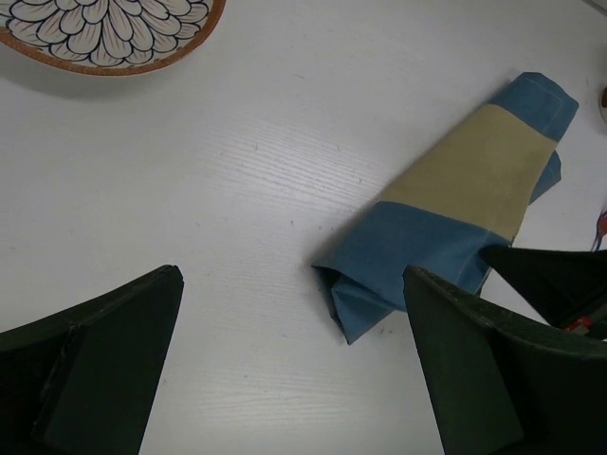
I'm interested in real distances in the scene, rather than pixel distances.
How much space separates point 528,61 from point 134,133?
501 mm

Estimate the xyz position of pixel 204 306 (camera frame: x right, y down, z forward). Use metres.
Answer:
(-0.091, 0.066, 0.332)

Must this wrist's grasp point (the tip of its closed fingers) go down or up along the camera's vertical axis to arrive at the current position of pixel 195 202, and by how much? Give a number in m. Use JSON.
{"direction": "up", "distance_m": 0.043}

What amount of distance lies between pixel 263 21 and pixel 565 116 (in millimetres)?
376

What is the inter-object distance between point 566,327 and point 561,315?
0.049 feet

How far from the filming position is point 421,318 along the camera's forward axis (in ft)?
0.428

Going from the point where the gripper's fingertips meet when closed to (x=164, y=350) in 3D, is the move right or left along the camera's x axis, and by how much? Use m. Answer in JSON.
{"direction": "left", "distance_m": 0.045}

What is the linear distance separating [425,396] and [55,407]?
419mm

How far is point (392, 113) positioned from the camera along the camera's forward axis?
0.410m

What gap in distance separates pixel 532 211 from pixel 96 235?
509 mm

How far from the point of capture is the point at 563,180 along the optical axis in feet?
1.681

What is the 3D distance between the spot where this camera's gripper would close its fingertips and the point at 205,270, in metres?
0.203

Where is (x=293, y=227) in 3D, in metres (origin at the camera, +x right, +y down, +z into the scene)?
(-0.012, -0.006, 0.365)

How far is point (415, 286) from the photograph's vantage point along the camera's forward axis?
13.7cm

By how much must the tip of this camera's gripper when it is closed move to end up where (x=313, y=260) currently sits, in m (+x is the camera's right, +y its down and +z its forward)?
(0.013, 0.011, 0.222)

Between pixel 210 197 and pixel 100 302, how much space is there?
24.2 cm

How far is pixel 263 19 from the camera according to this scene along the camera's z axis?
358 mm

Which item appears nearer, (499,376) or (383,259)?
(499,376)

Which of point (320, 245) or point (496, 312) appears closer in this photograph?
point (496, 312)

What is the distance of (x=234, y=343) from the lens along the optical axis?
0.342 meters

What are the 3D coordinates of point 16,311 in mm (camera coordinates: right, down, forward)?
(-222, 60, 281)

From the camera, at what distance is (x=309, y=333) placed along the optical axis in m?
0.369

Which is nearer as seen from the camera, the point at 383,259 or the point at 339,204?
the point at 383,259

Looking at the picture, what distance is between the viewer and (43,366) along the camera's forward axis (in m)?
0.072

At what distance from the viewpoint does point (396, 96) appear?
0.412 meters

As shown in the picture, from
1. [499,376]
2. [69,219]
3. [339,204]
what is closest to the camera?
[499,376]

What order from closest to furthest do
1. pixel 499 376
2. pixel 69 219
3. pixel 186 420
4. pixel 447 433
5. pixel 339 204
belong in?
pixel 499 376 < pixel 447 433 < pixel 69 219 < pixel 186 420 < pixel 339 204
